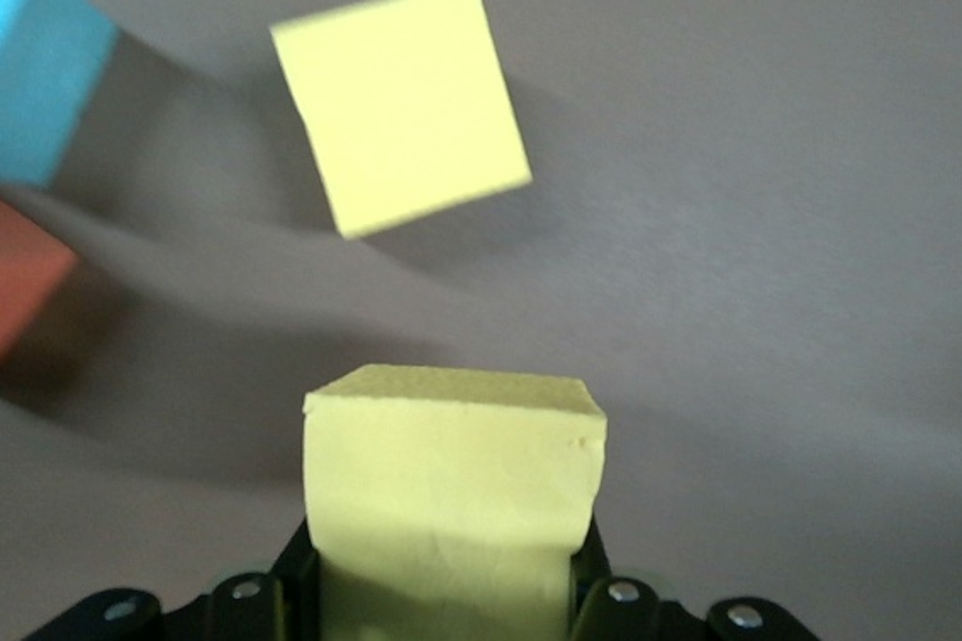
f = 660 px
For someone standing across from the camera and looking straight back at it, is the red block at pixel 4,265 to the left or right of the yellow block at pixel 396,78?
right

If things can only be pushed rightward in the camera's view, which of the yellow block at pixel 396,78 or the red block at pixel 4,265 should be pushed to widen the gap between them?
the yellow block

